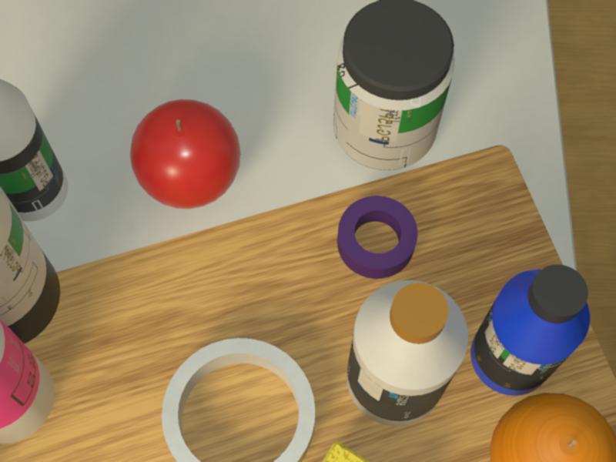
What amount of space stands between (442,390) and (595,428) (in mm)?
90

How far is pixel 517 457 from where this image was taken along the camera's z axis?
54.7cm

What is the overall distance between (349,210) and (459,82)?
14.6 cm

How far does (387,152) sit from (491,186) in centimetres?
8.5

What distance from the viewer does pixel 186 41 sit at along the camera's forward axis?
730mm

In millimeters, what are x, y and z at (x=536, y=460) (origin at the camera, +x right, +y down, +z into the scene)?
(130, 131, 540)

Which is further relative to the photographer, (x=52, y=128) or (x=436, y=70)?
(x=52, y=128)

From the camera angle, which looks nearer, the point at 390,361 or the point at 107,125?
the point at 390,361

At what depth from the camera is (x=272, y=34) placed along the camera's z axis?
733mm

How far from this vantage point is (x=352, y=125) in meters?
0.64

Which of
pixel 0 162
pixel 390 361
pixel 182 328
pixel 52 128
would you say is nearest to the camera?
pixel 390 361

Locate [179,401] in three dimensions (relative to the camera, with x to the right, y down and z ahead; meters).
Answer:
(-0.081, 0.107, 0.596)

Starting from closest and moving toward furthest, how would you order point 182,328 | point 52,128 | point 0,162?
point 0,162, point 182,328, point 52,128

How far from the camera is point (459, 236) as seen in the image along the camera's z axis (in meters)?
0.67

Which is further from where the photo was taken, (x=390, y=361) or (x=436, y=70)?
(x=436, y=70)

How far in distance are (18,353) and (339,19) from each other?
0.36 metres

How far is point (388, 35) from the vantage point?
0.60 m

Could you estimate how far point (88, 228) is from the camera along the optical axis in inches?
26.27

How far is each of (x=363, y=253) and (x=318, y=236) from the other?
1.62 inches

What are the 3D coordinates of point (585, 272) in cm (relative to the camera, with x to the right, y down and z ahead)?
(39.1, 5.8, 133.2)

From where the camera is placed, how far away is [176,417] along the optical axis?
1.937ft

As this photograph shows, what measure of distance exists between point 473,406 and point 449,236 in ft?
0.40

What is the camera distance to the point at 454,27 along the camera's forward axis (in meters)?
0.74
